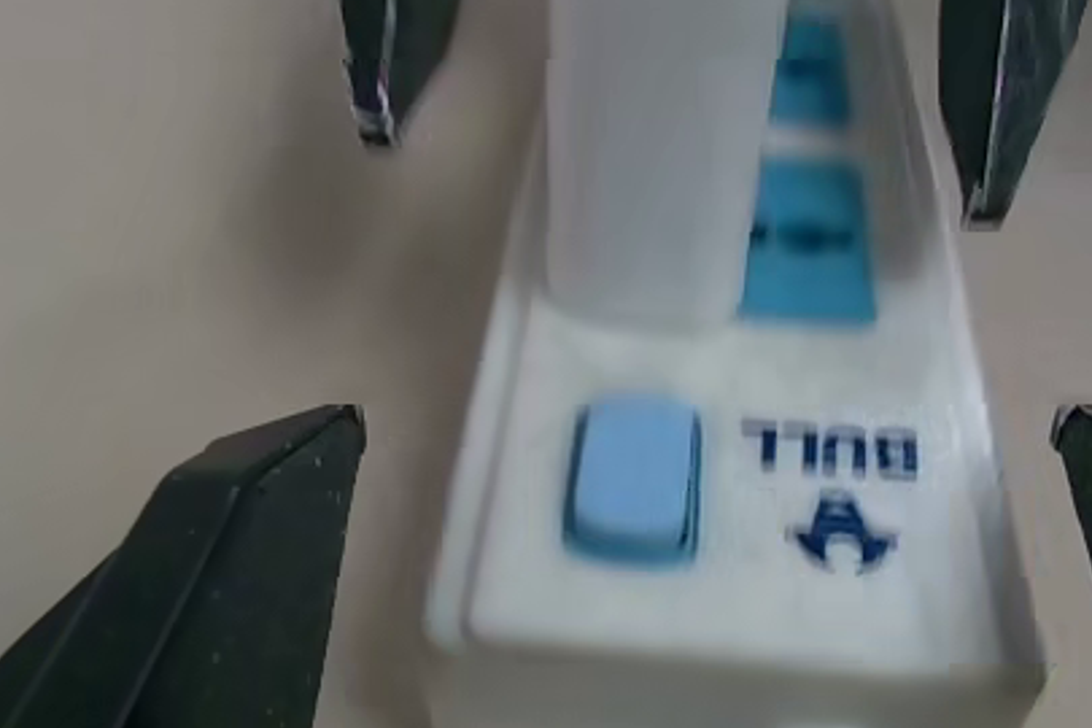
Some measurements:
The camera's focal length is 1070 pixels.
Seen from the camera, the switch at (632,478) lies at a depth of 9.9 cm.
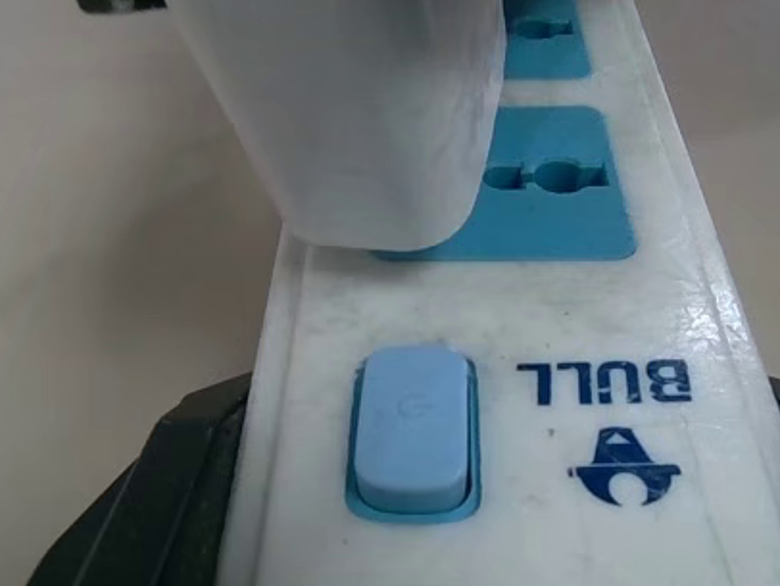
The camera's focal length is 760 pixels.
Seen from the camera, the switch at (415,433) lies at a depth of 7.4 cm.
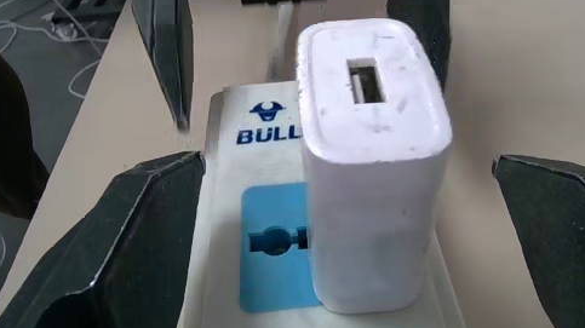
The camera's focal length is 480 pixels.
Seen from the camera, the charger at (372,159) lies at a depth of 7.2 cm.
